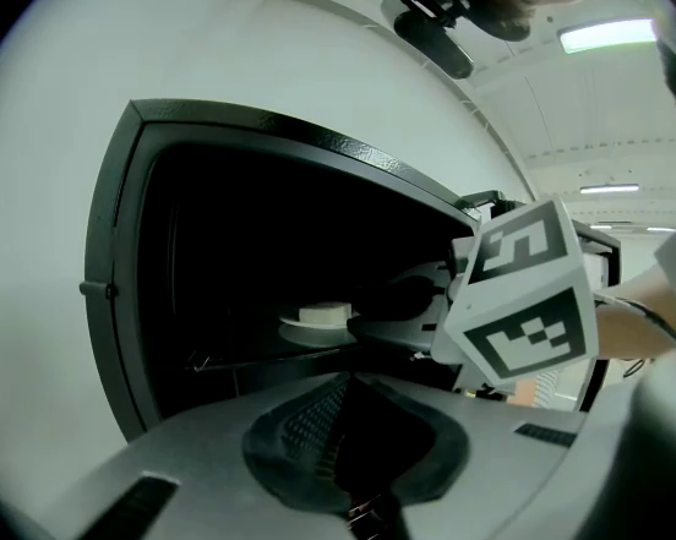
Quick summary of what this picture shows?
A wrist-camera view of a dark, open box-like compartment with a pale block on a light round plate inside, while another gripper with black-and-white square markers reaches in from the right.
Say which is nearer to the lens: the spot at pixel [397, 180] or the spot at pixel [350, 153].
The spot at pixel [350, 153]
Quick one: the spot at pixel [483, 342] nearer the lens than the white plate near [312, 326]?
Yes
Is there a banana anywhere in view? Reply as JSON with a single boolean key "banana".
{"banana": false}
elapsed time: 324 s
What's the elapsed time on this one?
324 s
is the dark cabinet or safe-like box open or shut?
Open
